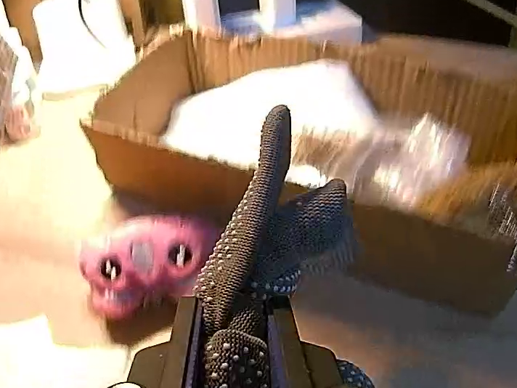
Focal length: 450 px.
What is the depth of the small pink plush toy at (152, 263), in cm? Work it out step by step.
Actual size: about 4.5 cm
Endpoints: (136, 218), (165, 297)
Size in the image = sqrt((165 - 136)^2 + (297 - 218)^2) = 84 px
Depth = focal length * actual size / size in the image = 450 * 4.5 / 84 = 24.1 cm
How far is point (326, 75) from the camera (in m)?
0.28
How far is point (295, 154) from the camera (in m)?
0.25
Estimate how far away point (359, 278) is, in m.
0.23
